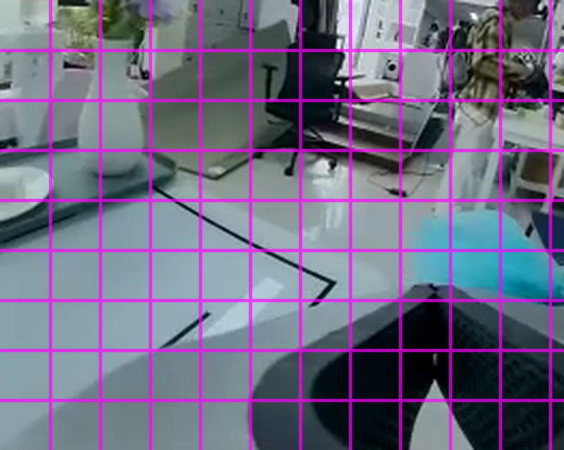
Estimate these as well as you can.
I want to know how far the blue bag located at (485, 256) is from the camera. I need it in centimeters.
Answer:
15.4 centimeters
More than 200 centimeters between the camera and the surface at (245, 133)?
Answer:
yes
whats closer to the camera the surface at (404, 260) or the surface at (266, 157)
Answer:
the surface at (404, 260)
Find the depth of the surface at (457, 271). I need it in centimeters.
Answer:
16.1 centimeters
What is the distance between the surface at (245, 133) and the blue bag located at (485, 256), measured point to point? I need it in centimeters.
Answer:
268.0 centimeters
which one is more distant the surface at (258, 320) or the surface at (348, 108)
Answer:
the surface at (348, 108)
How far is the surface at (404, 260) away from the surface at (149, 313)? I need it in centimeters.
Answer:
152.1 centimeters
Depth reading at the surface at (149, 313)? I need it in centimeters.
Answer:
34.3 centimeters
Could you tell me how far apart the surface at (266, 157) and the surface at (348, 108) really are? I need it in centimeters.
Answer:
116.7 centimeters
